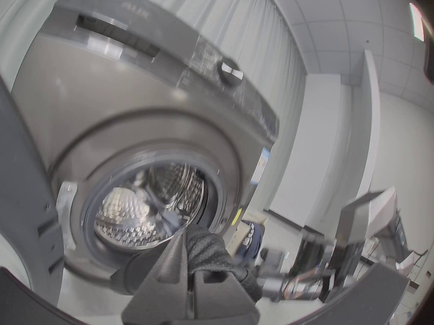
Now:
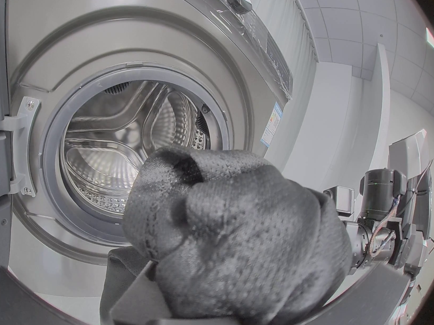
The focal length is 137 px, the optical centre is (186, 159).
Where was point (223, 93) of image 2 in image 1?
[217, 157]
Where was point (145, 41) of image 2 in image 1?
[155, 133]
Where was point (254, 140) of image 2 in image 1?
[244, 184]
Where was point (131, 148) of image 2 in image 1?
[139, 186]
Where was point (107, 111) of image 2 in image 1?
hidden
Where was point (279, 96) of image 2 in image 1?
[266, 143]
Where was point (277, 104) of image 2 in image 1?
[264, 149]
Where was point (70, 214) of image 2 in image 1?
[102, 257]
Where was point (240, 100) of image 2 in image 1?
[231, 158]
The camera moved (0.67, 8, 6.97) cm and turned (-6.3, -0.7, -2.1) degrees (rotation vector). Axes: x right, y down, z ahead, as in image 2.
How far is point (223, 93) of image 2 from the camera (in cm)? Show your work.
In image 1: (217, 157)
Lens distortion: too large to triangulate
Depth ≈ 21.8 cm
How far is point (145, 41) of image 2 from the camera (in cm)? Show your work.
In image 1: (155, 133)
Lens distortion: too large to triangulate
Depth ≈ 13.1 cm
